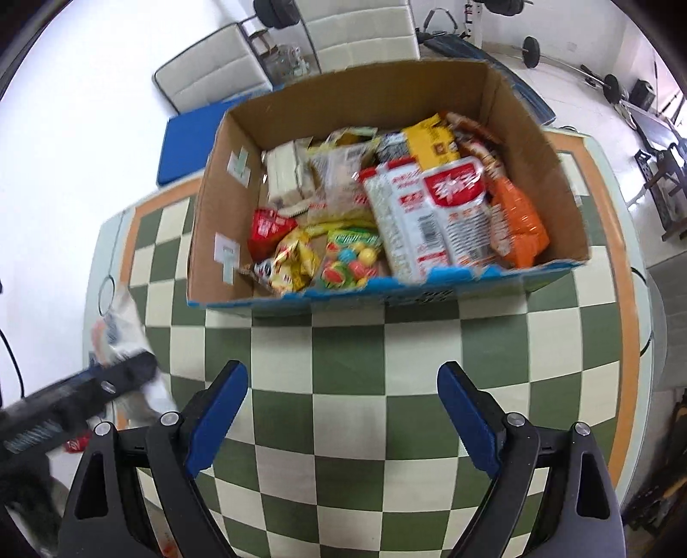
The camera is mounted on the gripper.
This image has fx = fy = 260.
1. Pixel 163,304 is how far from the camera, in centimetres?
35.5 cm
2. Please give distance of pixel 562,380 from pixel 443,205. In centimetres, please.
23.5 cm
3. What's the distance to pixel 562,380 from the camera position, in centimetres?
20.7 cm
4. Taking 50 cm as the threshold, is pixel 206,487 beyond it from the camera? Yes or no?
no
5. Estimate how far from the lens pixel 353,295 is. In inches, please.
7.1 in
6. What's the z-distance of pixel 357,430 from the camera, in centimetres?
25.3 cm
